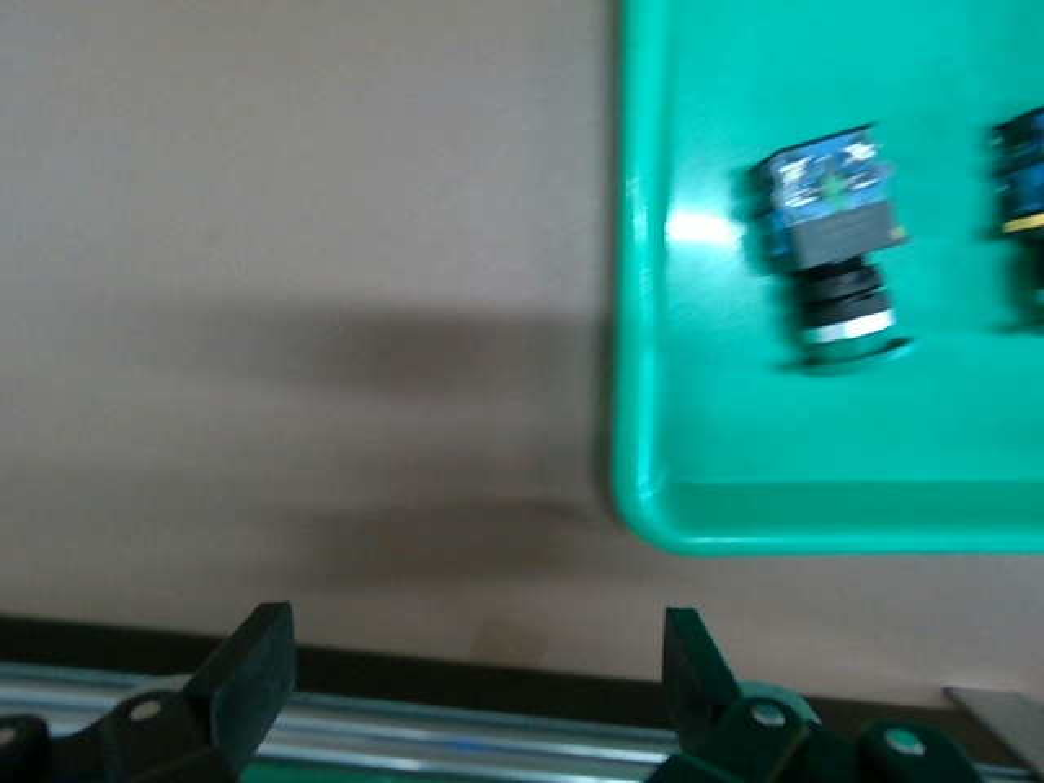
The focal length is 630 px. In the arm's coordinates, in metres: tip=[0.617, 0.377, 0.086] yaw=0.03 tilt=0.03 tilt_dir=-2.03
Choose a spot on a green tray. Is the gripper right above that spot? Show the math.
Green tray: at (747, 455)
Where the gripper would land: (500, 511)
Gap right in the image: about 0.099 m
Gap up in the image: about 0.022 m
Image right, in the arm's axes = (cos(yaw), sin(yaw)) = (cos(0.03), sin(0.03)) = (1.000, 0.030)
Image up, in the arm's axes = (-sin(yaw), cos(yaw)) = (-0.030, 1.000)
Move = gap right * image right + gap up * image up = 0.099 * (1.000, 0.030) + 0.022 * (-0.030, 1.000) = (0.098, 0.025) m
Goal = tip + move = (0.617, 0.377) + (0.098, 0.025) = (0.715, 0.402) m
Length of the move = sqrt(0.098^2 + 0.025^2) = 0.101 m
Lined up (within 0.02 m)? 0.101 >= 0.02, so no
